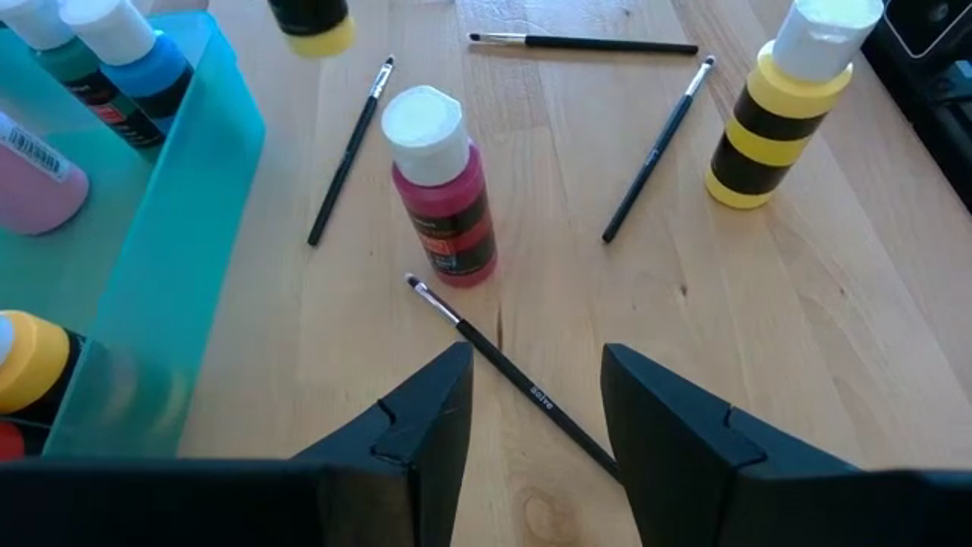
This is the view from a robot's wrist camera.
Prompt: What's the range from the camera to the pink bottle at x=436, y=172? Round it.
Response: 17 centimeters

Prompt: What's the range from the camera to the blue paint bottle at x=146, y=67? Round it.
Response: 22 centimeters

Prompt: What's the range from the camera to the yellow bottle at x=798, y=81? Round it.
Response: 18 centimeters

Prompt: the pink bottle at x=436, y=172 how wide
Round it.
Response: 3 centimeters

